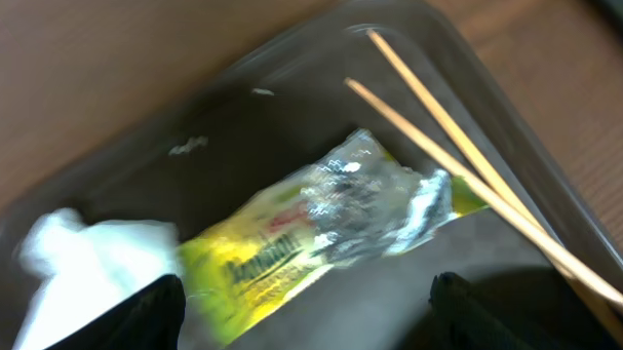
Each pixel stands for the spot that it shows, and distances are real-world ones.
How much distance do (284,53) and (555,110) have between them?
160 millimetres

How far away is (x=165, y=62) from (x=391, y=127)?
5.60 inches

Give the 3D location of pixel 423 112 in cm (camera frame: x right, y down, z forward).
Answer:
(6.3, -3.5, 18.8)

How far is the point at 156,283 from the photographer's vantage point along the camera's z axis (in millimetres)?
83

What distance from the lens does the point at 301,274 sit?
171 millimetres

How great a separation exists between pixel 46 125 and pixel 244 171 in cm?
12.8

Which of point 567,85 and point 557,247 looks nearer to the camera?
point 557,247

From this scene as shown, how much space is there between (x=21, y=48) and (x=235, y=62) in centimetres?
13.9

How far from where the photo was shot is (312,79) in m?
0.19

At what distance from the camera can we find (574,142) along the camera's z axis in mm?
188

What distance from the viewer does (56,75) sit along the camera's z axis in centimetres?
20.5

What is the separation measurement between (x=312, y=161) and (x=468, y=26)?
125 mm

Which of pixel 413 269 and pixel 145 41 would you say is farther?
pixel 145 41

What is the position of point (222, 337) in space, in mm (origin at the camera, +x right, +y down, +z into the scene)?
(-48, 86, 177)

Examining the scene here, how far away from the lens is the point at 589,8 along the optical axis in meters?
0.20

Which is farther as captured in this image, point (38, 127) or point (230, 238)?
point (38, 127)

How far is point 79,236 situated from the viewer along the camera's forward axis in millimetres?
171

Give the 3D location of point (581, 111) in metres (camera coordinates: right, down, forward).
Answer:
(0.155, -0.037, 0.190)

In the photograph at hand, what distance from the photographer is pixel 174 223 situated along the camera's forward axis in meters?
0.19

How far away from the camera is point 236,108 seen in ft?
0.64

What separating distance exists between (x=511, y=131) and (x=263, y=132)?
5.52 inches
